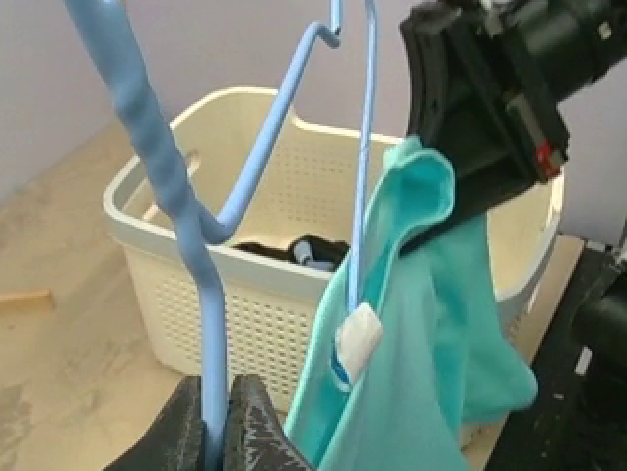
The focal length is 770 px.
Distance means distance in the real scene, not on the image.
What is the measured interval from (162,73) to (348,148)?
18.43 inches

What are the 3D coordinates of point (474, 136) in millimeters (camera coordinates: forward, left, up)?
(394, -80, 49)

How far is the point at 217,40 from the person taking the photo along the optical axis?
1.083 meters

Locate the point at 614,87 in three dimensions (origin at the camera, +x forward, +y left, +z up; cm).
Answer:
(86.8, -32.9, 16.2)

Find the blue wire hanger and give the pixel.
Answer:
(129, 89)

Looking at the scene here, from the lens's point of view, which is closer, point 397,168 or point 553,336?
point 397,168

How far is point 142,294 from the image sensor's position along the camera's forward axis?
0.691 m

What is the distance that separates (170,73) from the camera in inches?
45.70

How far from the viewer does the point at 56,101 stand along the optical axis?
1.061 m

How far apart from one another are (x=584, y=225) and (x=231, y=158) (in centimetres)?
45.3

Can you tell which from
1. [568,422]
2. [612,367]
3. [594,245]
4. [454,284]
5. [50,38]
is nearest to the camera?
[454,284]

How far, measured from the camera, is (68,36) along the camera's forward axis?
3.444 ft

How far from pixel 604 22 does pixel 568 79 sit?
3.0 centimetres

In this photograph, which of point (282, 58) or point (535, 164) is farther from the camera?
point (282, 58)

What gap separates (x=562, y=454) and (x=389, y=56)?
530mm

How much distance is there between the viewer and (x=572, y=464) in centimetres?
66.1

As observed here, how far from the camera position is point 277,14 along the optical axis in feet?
3.341

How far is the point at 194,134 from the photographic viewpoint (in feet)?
2.590
